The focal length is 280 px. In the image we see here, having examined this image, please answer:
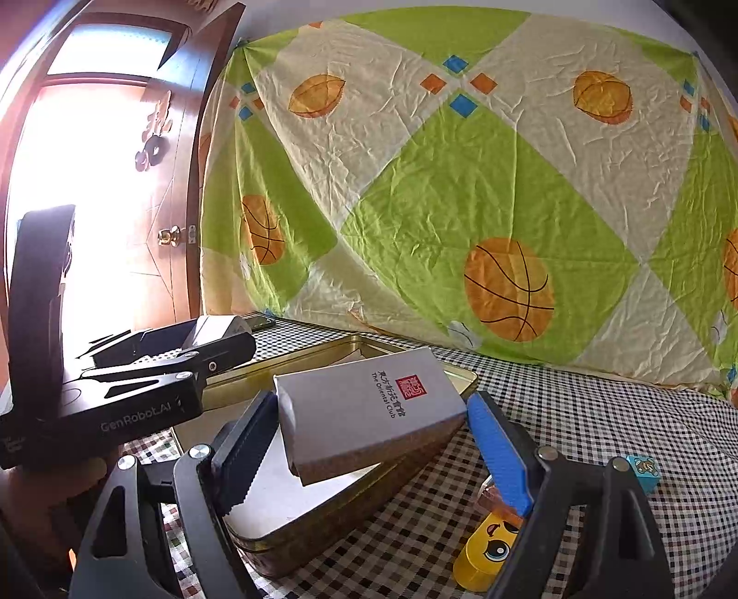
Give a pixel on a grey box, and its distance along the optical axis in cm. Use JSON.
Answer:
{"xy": [369, 406], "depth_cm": 10.9}

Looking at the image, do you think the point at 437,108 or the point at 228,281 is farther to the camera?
the point at 228,281

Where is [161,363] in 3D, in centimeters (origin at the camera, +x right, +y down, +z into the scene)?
(-10.0, 2.2, 10.6)

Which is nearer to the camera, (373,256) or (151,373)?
(151,373)

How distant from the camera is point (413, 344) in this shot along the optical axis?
20.42 inches

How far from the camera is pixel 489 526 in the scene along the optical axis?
129 mm

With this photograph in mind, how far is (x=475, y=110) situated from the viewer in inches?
13.78

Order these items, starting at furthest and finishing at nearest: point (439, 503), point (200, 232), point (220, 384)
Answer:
point (200, 232) > point (220, 384) > point (439, 503)

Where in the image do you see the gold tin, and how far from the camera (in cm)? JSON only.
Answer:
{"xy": [332, 515], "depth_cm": 13.5}

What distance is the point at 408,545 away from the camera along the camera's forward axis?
14.4 centimetres

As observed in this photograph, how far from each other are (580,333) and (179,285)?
0.991 m

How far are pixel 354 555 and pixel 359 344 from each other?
30.1 cm

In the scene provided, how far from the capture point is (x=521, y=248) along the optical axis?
1.240 feet

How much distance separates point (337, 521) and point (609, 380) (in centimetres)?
48.2

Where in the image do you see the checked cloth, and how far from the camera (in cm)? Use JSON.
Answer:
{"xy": [599, 414], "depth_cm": 27.4}

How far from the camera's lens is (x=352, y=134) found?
17.41 inches

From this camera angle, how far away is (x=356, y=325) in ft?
1.843

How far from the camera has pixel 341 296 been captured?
1.812 feet

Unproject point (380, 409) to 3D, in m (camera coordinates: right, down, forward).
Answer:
(0.003, 0.037, 0.108)

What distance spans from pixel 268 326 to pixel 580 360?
602 mm
